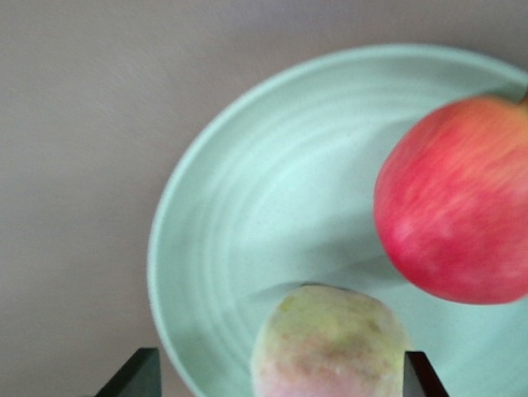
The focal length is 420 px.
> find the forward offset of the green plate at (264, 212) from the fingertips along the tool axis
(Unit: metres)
0.055m
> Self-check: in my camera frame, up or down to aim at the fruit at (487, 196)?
up
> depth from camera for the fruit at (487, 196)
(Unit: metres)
0.131m
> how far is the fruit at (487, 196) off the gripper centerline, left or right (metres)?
right: 0.066m
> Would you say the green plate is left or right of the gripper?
left
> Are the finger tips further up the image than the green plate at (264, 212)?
no
